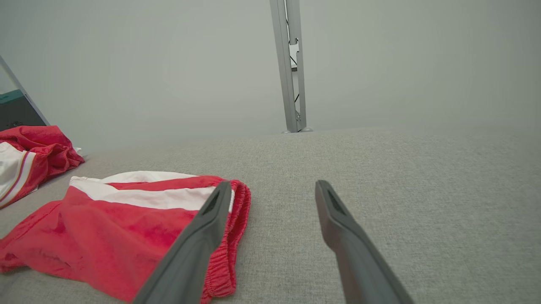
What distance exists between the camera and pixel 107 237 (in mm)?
191

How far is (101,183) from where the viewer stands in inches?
12.07

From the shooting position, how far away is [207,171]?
317 millimetres

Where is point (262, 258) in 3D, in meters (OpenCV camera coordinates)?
(-0.008, 0.081, 0.184)

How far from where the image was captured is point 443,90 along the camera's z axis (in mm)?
567

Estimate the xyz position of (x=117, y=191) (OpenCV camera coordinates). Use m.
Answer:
(-0.206, 0.031, 0.275)

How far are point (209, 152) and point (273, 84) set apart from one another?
1.176 ft

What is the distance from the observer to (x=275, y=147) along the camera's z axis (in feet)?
1.180

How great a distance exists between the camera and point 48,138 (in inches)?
15.54

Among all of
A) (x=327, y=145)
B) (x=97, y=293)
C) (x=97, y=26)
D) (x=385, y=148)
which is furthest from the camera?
(x=97, y=26)

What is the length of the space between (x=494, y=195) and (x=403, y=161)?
0.096 m

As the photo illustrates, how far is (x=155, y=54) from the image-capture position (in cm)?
62.4

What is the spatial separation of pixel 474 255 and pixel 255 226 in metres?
0.187

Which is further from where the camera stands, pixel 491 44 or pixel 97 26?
pixel 97 26

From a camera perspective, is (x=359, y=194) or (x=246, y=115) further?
(x=246, y=115)

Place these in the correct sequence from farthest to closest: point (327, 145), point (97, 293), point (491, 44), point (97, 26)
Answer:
point (97, 26) > point (491, 44) > point (327, 145) > point (97, 293)

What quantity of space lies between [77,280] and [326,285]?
236 millimetres

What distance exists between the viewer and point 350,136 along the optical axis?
366 millimetres

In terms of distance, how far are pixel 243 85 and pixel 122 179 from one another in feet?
1.492

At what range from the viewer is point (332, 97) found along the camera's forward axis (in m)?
0.635

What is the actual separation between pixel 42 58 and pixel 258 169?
36.49 inches

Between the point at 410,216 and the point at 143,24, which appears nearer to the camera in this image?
the point at 410,216

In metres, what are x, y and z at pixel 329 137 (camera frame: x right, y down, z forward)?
(0.106, -0.056, 0.374)
